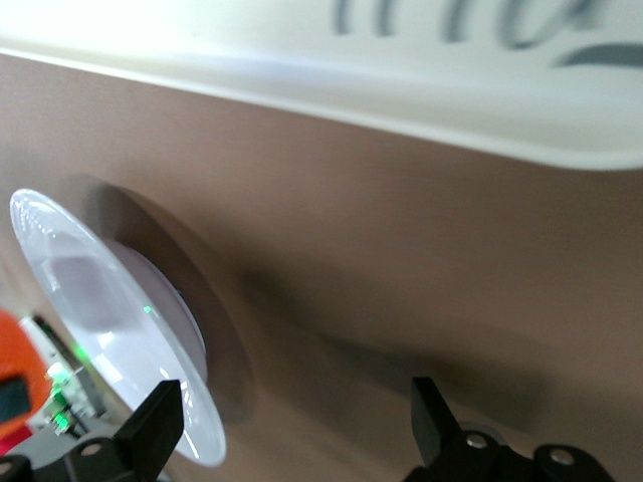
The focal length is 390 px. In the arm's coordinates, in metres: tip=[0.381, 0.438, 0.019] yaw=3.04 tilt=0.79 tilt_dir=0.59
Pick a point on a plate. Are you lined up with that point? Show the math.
Plate: pixel (122, 333)
Going straight down, the gripper lands at: (328, 352)
Error right in the image ≈ -0.195 m
Error up in the image ≈ -0.096 m, after correcting for the viewing angle (in raw pixels, the point is above the landing spot)
Image right, in the arm's axes = (cos(yaw), sin(yaw)) = (cos(3.04), sin(3.04)) = (-0.995, 0.101)
Image up, in the arm's axes = (-sin(yaw), cos(yaw)) = (-0.101, -0.995)
Move = error right × image right + error up × image up = -0.195 × (-0.995, 0.101) + (-0.096) × (-0.101, -0.995) = (0.204, 0.076) m
Target = tip + move = (0.381, 0.438) + (0.204, 0.076) = (0.585, 0.514) m
Length of the move = √(0.204² + 0.076²) = 0.218 m
Lined up (within 0.02 m)? 0.218 ≥ 0.02, so no
